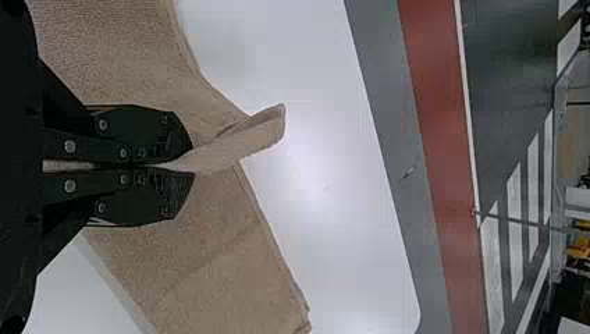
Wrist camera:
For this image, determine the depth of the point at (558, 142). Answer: 5.512 m
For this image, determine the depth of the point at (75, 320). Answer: 0.269 m
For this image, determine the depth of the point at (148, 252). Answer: 0.294 m
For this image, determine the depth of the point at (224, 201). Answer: 0.341 m
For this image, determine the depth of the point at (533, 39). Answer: 3.974 m
